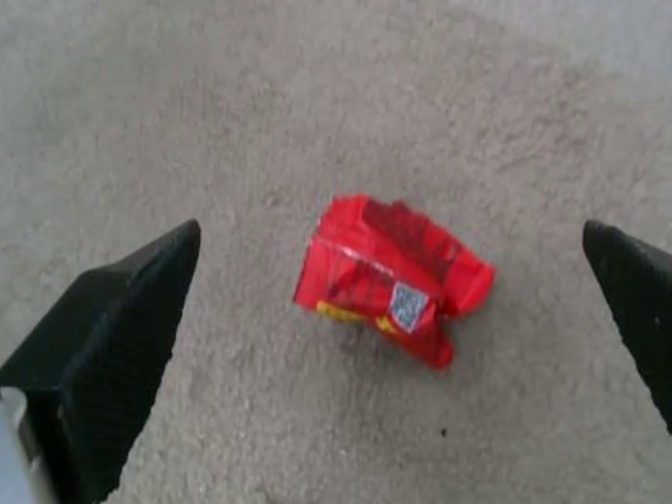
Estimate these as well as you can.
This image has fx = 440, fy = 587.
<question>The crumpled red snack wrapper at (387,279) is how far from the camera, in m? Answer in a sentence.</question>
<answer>Relative to the camera, the crumpled red snack wrapper at (387,279) sits at a depth of 0.171 m.</answer>
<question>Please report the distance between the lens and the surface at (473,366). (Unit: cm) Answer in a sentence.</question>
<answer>The estimated depth of the surface at (473,366) from the camera is 18.7 cm.</answer>
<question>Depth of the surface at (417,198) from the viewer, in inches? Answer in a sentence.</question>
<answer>The camera sees the surface at (417,198) at a depth of 8.3 in.</answer>
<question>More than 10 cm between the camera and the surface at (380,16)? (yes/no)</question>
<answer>yes</answer>
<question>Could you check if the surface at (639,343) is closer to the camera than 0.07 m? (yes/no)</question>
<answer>no</answer>
